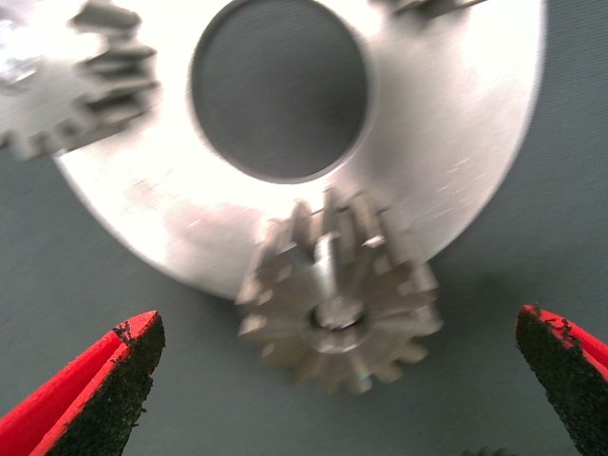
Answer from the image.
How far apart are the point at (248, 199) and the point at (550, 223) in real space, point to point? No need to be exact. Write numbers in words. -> ninety-nine millimetres
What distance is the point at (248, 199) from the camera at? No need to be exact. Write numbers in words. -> one hundred ten millimetres
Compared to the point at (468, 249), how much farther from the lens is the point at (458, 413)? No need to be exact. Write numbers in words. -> thirty-three millimetres
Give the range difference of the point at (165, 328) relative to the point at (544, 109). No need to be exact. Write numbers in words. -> thirty-six millimetres
